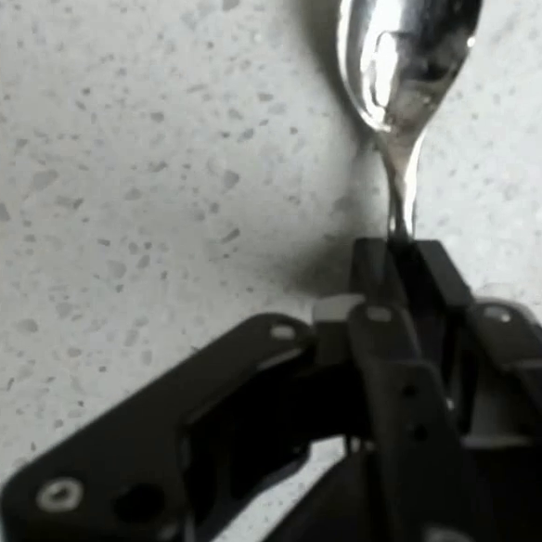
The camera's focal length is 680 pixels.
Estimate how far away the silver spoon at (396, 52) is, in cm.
16.1
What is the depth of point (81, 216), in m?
0.153
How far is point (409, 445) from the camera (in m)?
0.085
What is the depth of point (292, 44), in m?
0.156
